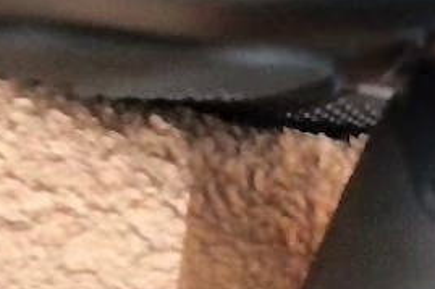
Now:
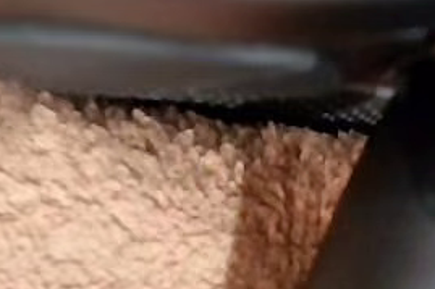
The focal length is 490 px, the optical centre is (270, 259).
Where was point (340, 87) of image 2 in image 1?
on the gripper
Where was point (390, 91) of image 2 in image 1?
on the gripper
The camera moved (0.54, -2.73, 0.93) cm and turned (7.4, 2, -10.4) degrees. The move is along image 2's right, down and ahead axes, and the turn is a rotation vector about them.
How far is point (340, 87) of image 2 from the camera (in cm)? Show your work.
Match in image 1: it moves with the camera, so can't triangulate
Depth by eye ≈ 6.5 cm
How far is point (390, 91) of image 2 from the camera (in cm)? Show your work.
Match in image 1: it moves with the camera, so can't triangulate
Depth by eye ≈ 6.6 cm
